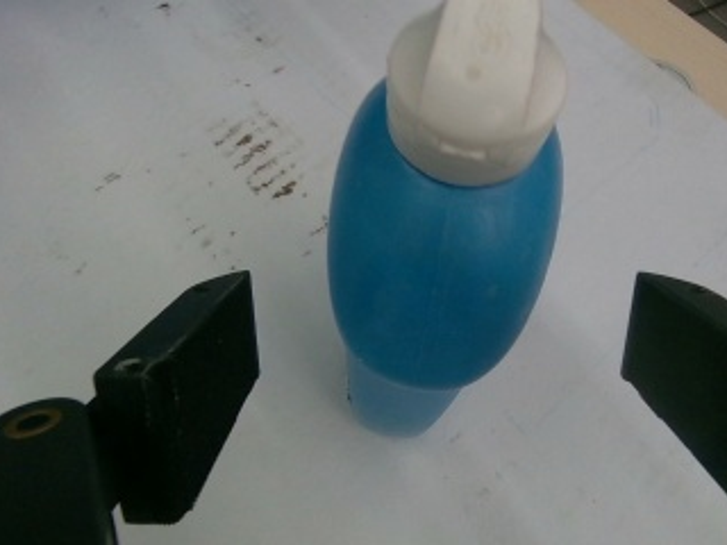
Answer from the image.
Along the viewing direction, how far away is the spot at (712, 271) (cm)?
around 27 centimeters
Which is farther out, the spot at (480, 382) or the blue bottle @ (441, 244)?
the spot at (480, 382)
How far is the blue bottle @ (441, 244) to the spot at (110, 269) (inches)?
around 9 inches
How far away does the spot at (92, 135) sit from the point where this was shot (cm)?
around 31 centimeters
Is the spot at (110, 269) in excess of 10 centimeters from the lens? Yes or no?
yes
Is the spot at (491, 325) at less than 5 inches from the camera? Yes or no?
yes
